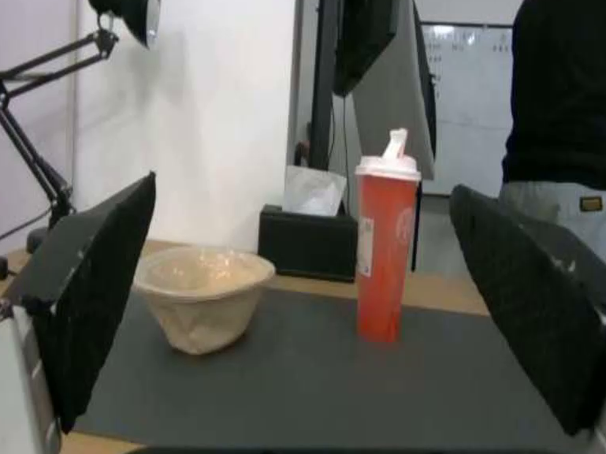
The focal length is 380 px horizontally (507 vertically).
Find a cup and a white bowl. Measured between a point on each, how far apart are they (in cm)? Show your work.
Cup: pixel (389, 178), depth: about 48.7 cm
White bowl: pixel (192, 308), depth: about 41.1 cm
Difference across the image: about 25.9 cm
Depth difference = 48.7 - 41.1 = 7.6 cm
Distance = sqrt(difference across the image^2 + depth difference^2) = sqrt(25.9^2 + 7.6^2) = 27.0 cm
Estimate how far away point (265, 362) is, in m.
0.45
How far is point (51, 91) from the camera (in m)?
0.93
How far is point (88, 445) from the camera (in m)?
0.31
